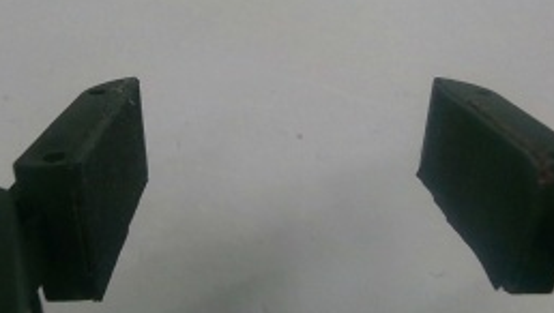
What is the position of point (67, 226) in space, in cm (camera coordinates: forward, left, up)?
(7.5, 3.4, -1.1)

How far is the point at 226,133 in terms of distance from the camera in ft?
0.522

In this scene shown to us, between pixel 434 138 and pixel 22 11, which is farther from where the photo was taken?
pixel 22 11

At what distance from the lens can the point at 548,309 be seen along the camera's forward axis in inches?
5.29

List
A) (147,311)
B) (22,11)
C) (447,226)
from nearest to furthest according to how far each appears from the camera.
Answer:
1. (147,311)
2. (447,226)
3. (22,11)

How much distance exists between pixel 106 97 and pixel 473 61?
0.158 meters

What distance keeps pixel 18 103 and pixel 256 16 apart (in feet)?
0.331

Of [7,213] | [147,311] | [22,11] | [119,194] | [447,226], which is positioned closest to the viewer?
[7,213]

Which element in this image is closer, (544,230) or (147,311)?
(544,230)

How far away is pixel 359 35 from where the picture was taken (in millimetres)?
199

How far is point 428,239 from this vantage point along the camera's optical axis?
144mm

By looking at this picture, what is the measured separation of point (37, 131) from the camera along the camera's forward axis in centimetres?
15.0

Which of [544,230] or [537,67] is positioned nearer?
[544,230]

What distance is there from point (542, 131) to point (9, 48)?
17.6cm

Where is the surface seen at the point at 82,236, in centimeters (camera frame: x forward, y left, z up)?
(7.6, 3.2, -1.3)

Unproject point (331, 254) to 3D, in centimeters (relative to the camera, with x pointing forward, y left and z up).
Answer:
(13.7, -1.6, -2.8)

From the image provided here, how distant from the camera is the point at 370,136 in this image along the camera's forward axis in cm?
16.6

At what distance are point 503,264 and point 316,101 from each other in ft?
0.323

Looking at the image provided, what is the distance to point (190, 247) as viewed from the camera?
133 mm

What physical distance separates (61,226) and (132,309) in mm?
54

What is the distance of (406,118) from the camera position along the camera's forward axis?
17.3 cm

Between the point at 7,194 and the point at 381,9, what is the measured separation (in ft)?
0.594

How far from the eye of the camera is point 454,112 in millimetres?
99
